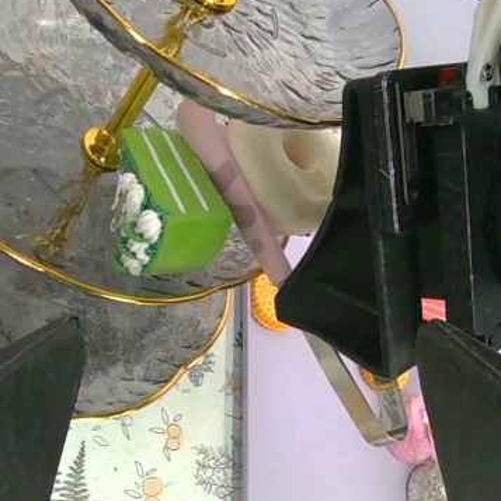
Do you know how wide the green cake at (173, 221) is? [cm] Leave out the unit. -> 4.6
